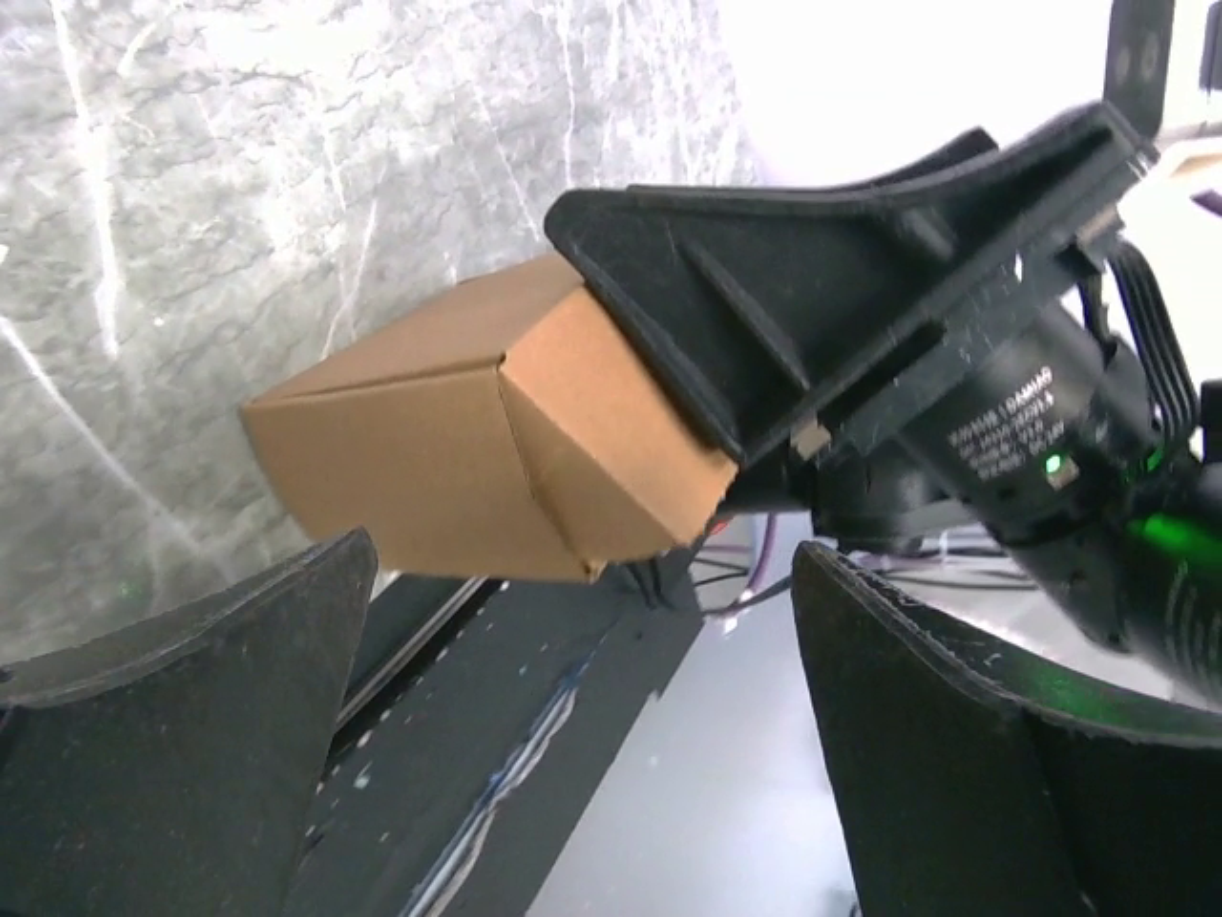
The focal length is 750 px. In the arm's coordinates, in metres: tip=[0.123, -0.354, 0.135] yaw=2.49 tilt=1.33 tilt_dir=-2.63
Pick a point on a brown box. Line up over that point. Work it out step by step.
Brown box: pixel (499, 438)
Going straight down, the gripper lands at: (231, 569)
Error right in the image ≈ -0.002 m
Error up in the image ≈ 0.026 m
Image right, in the arm's axes = (cos(yaw), sin(yaw)) = (cos(2.49), sin(2.49)) = (-0.795, 0.606)
Image up, in the arm's axes = (-sin(yaw), cos(yaw)) = (-0.606, -0.795)
Move = error right × image right + error up × image up = -0.002 × (-0.795, 0.606) + 0.026 × (-0.606, -0.795) = (-0.014, -0.022) m
Target = tip + move = (0.123, -0.354) + (-0.014, -0.022) = (0.109, -0.376) m
Length of the move = √((-0.014)² + (-0.022)²) = 0.026 m
Lined up to begin with (within 0.02 m)? 0.026 ≥ 0.02, so no
